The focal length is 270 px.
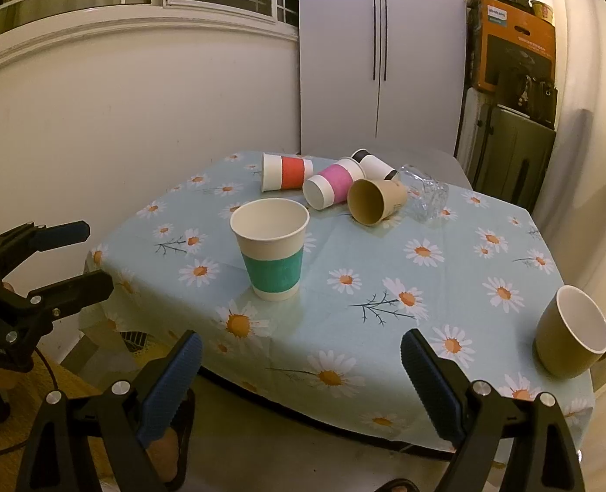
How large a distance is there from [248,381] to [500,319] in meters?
0.33

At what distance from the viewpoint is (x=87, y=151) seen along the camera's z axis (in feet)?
1.71

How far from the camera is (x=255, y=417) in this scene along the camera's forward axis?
52.8 cm

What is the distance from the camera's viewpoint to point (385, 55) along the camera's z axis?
3.943 ft

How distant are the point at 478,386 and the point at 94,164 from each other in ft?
2.79

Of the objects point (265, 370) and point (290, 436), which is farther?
point (290, 436)

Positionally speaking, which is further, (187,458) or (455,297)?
(187,458)

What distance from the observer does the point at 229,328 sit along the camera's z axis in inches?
10.31

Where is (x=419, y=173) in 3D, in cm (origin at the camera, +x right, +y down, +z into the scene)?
(19.6, -12.5, 41.3)

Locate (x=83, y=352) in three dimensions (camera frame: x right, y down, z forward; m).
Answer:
(-0.683, 0.320, 0.572)

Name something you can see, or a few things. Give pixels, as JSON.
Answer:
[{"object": "tan mug", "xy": [573, 332]}]

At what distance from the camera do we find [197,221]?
0.42m

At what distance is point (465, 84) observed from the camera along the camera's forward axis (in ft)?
3.63

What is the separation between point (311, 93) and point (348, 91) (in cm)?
24.4

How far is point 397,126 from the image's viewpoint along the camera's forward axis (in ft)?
4.70

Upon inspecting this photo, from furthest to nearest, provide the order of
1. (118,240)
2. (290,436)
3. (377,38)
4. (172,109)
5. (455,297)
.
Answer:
(377,38) > (172,109) > (290,436) > (118,240) > (455,297)

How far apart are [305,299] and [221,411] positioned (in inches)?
18.43

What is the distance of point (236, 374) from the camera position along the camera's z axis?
0.32m
